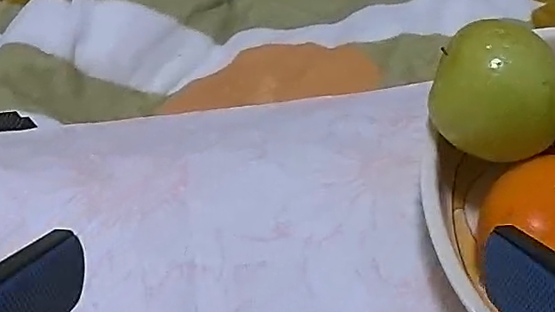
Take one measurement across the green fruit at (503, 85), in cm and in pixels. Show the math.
Physical size ≈ 5.2 cm
Edge pixels: (480, 157), (524, 24)
Size in pixels = √((524 − 480)² + (157 − 24)²) = 140 px
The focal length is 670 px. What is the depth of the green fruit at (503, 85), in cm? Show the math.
Depth = focal length × physical size ÷ size in pixels = 670 × 5.2 ÷ 140 = 24.9 cm
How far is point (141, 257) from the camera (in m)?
0.25
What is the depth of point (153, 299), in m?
0.24
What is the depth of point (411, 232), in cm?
26.6
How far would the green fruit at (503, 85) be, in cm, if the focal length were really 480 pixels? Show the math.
Depth = focal length × physical size ÷ size in pixels = 480 × 5.2 ÷ 140 = 17.8 cm
